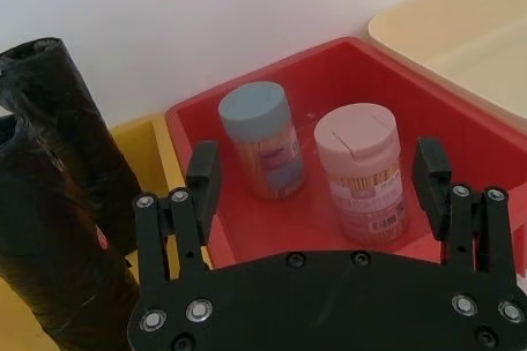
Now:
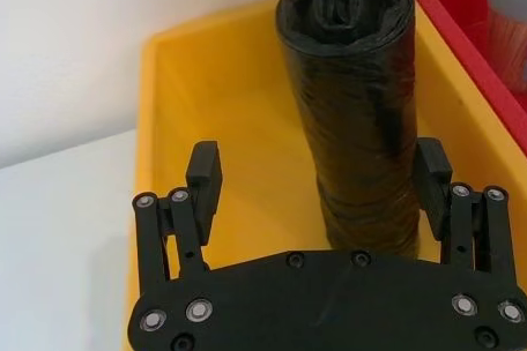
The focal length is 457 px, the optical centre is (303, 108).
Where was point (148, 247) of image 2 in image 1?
on the gripper
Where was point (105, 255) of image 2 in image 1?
out of view
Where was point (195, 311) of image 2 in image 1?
on the gripper
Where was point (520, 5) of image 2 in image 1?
[240, 129]
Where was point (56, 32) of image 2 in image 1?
out of view
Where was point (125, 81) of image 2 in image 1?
out of view
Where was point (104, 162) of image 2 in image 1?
out of view
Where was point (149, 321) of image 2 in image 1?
on the gripper
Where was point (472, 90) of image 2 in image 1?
hidden
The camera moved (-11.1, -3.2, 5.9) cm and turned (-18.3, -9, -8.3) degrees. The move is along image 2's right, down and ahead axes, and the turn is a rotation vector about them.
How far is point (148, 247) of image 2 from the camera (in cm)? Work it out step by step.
Match in image 1: it moves with the camera, so can't triangulate
Estimated depth ≈ 13.3 cm
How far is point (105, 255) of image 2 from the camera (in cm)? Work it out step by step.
Match in image 1: out of view, so can't triangulate
Estimated depth ≈ 29.0 cm
